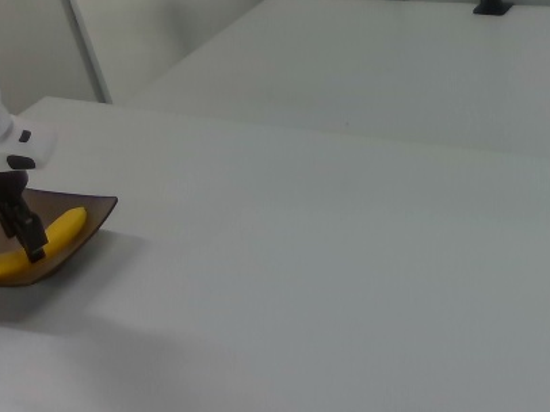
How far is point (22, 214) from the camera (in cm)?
108.5
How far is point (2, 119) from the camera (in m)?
1.013
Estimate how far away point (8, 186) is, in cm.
106.3
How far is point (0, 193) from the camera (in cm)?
106.0
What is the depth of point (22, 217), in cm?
108.2
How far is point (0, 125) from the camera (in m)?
1.010
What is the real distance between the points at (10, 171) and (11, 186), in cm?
2.3
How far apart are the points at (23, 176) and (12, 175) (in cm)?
2.4
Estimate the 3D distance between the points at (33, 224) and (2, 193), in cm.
5.6
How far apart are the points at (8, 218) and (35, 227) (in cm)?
4.9
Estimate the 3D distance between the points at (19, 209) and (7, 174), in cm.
5.9
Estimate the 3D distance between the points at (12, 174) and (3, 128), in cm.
7.2
